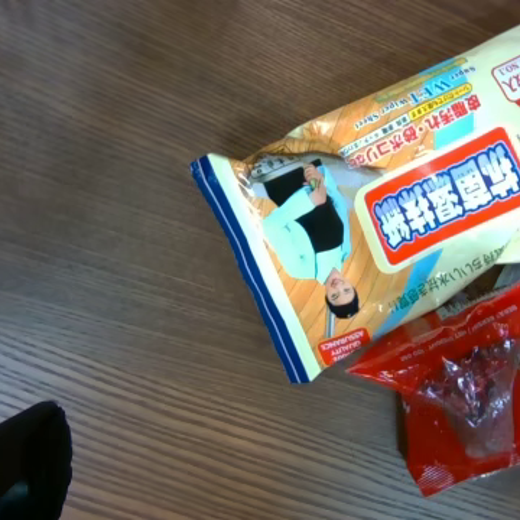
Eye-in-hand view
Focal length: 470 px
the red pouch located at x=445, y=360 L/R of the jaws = Right.
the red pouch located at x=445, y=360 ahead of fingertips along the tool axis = 5 inches.
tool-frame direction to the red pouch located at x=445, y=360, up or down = Down.
